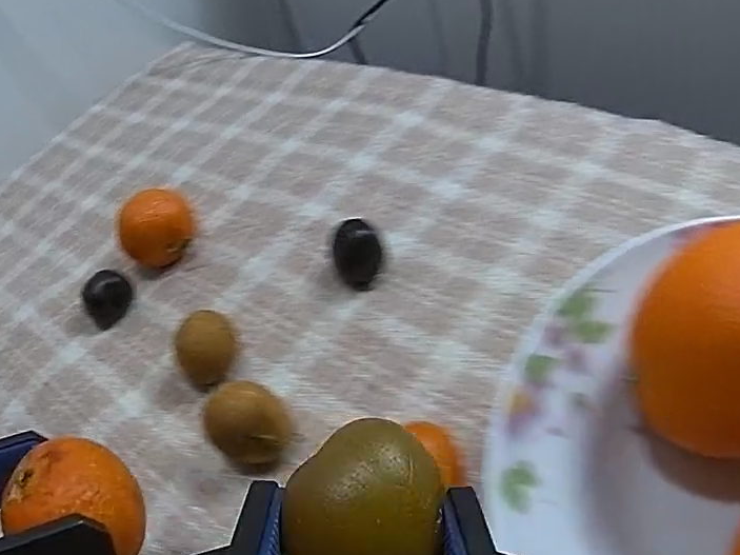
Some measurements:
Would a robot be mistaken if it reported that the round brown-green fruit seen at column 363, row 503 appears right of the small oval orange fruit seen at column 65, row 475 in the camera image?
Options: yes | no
no
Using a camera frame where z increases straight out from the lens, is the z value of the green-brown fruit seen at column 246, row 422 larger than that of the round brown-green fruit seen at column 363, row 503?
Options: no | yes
yes
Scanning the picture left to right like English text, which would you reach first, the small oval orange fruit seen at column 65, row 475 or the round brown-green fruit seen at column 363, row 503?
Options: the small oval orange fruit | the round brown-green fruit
the small oval orange fruit
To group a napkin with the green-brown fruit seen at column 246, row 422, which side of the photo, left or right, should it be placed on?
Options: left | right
left
